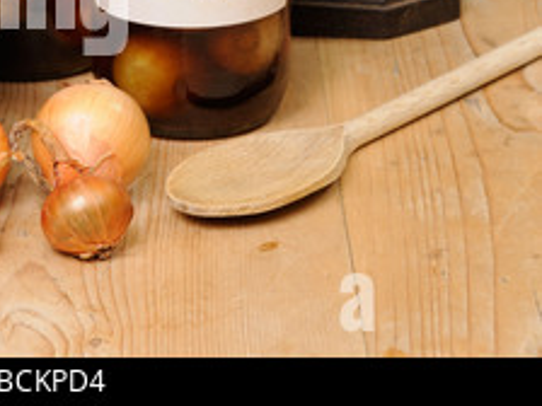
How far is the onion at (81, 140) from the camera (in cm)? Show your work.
Opposite edges: (11, 135), (151, 135)
Physical span ~ 5.2 cm
Span in pixels = 151 - 11 = 140 px
Focal length ~ 2850 px
Distance from the camera = focal length * physical span / span in pixels = 2850 * 5.2 / 140 = 105.9 cm
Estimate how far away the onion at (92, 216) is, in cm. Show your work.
Opposite edges: (40, 216), (133, 216)
Physical span ~ 3.3 cm
Span in pixels = 133 - 40 = 93 px
Distance from the camera = focal length * physical span / span in pixels = 2850 * 3.3 / 93 = 101.1 cm
